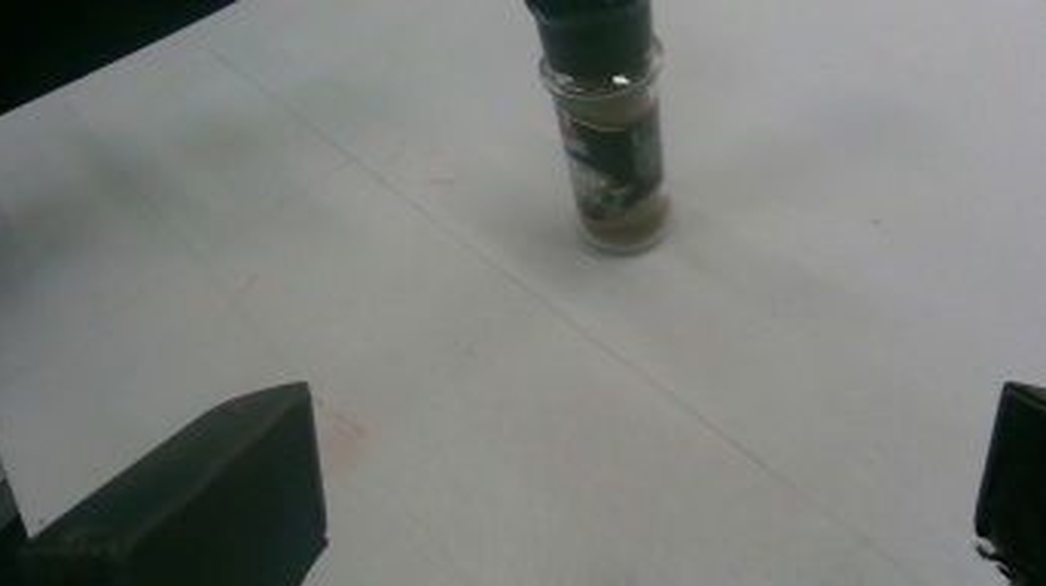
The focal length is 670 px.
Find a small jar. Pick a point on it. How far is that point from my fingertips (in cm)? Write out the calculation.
Where the fingertips would meet: at (639, 404), depth: about 11.2 cm
Small jar: at (599, 68), depth: about 21.0 cm
Forward = object depth - fingertip depth = 21.0 - 11.2 = 9.8 cm
Right of the fingertips: about -0.5 cm
Down from the fingertips: about -10.1 cm
Straight-line distance = sqrt(forward^2 + right^2 + down^2) = sqrt(9.8^2 + (-0.5)^2 + (-10.1)^2) = 14.1 cm
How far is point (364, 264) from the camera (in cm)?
30.1
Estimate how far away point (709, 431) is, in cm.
22.7
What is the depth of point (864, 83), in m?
0.32
